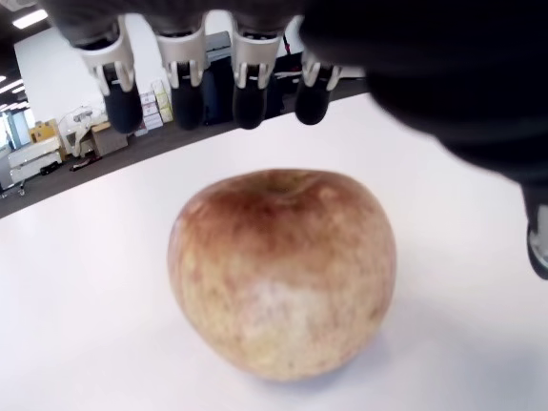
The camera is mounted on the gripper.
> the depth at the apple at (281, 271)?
The apple at (281, 271) is at a depth of 9.8 centimeters.
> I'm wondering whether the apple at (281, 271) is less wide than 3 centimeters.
No
